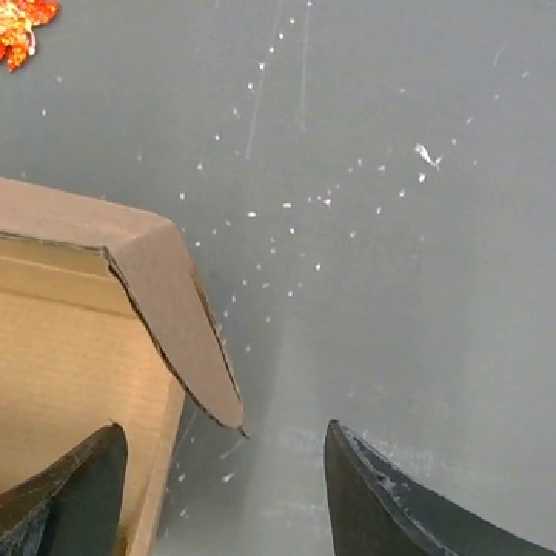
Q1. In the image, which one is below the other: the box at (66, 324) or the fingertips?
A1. The fingertips.

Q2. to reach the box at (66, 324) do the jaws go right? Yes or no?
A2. No.

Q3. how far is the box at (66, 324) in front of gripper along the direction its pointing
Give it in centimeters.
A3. Approx. 9.2 cm.

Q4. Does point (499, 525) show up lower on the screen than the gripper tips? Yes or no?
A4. Yes.

